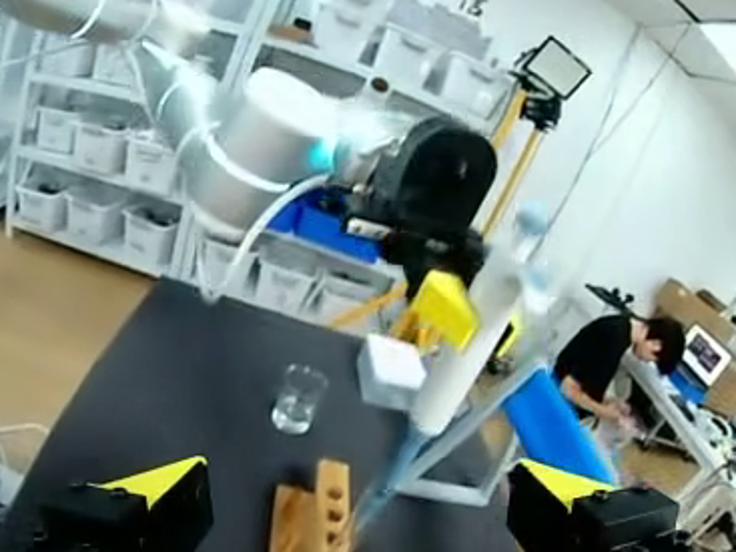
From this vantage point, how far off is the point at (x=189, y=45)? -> About 578 millimetres.
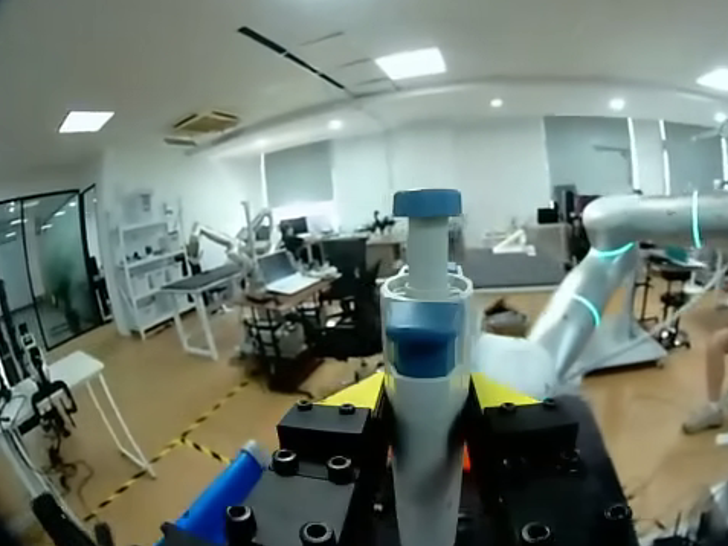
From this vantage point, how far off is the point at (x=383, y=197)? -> About 5389 millimetres.
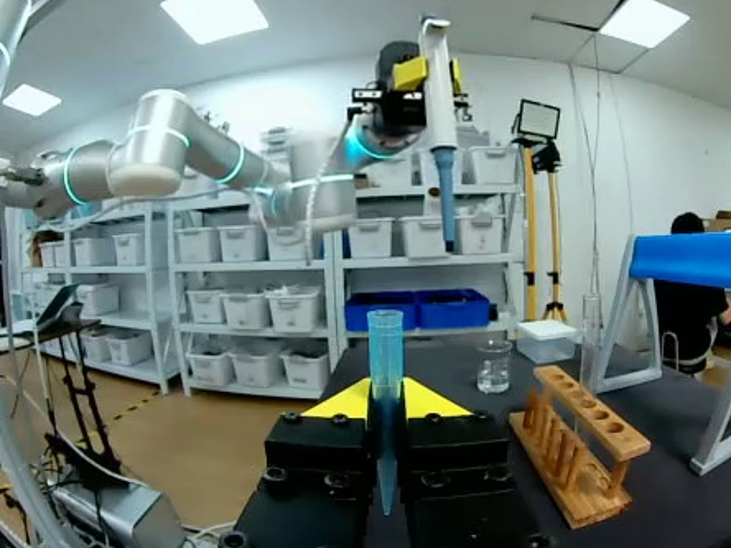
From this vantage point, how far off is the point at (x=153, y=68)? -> About 2227 millimetres.
